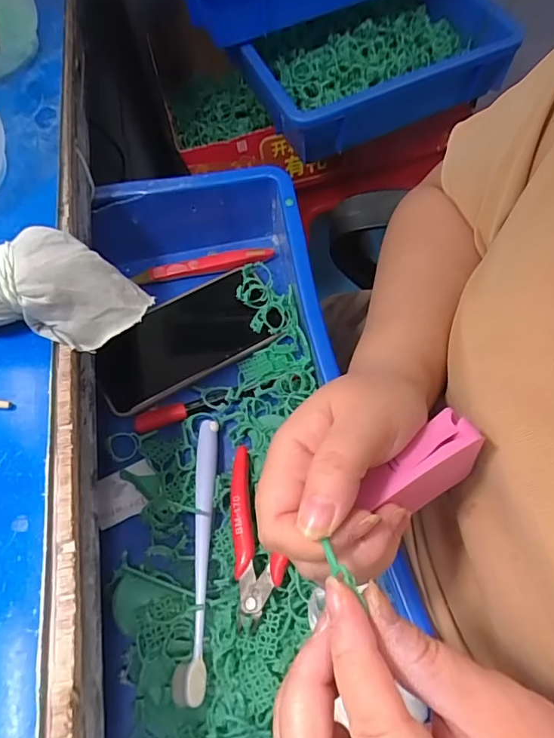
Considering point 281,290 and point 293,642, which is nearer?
point 293,642

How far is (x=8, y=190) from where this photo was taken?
33.0 centimetres

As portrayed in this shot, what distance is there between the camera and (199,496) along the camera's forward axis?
34.9 centimetres

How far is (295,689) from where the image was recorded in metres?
0.154

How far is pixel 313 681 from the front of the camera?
6.09 inches

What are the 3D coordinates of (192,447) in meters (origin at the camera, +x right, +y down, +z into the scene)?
(-0.065, 0.061, 0.380)

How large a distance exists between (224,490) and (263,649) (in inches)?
4.18

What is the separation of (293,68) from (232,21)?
0.285 feet

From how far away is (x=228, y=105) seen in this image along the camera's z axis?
2.146ft

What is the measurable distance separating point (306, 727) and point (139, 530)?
0.229 metres

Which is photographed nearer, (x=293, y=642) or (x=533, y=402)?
(x=533, y=402)

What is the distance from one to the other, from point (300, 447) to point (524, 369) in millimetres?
107

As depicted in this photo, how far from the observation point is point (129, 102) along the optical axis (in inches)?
33.09

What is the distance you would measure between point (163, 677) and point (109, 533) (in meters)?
0.099

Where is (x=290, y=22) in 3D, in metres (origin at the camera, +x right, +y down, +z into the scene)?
(0.016, -0.388, 0.557)

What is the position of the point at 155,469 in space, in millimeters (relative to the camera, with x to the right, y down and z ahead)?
(-92, 76, 371)

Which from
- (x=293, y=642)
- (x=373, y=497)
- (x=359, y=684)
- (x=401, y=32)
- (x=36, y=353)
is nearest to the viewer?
(x=359, y=684)

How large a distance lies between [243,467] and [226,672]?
0.130 meters

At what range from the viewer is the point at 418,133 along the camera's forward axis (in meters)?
0.650

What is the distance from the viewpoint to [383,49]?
0.574 m

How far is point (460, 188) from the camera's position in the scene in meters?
0.315

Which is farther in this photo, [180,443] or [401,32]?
[401,32]

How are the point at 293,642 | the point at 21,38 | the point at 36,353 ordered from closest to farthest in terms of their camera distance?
the point at 36,353 → the point at 293,642 → the point at 21,38
